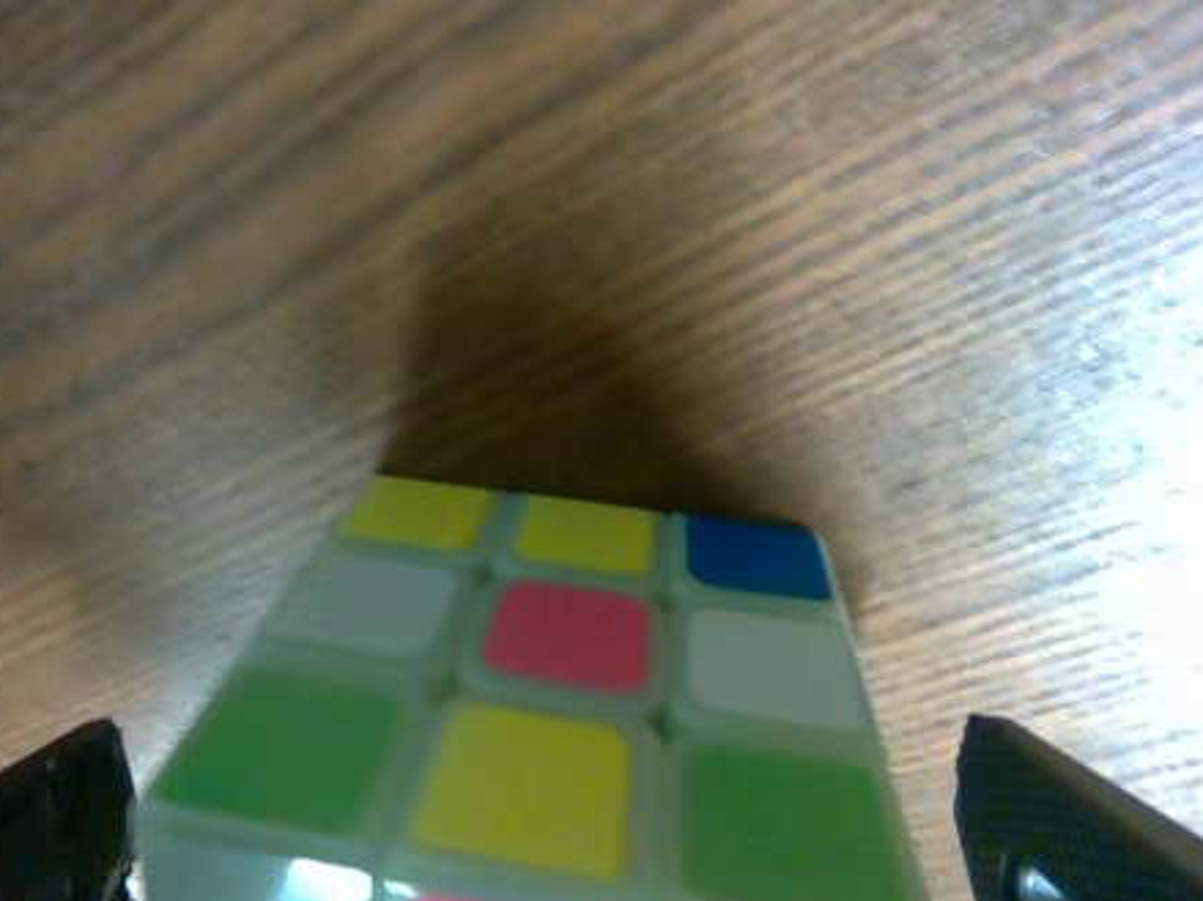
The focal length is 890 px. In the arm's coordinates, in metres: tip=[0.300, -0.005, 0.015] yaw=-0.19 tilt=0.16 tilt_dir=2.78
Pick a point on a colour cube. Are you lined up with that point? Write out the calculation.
Colour cube: pixel (532, 746)
Where the gripper would land: (551, 632)
Gap right in the picture ≈ 0.004 m
Gap up in the picture ≈ 0.019 m, after correcting for the viewing angle (in raw pixels, the point is below the landing spot)
Picture right, in the arm's axes = (cos(yaw), sin(yaw)) = (cos(-0.19), sin(-0.19)) = (0.982, -0.189)
Picture up, in the arm's axes = (-sin(yaw), cos(yaw)) = (0.189, 0.982)
Move = gap right · picture right + gap up · picture up = 0.004 · (0.982, -0.189) + 0.019 · (0.189, 0.982) = (0.008, 0.018) m
Target = tip + move = (0.300, -0.005) + (0.008, 0.018) = (0.308, 0.013) m
Length of the move = √(0.008² + 0.018²) = 0.01970 m
Lined up (within 0.02 m)? 0.01970 < 0.02, so yes
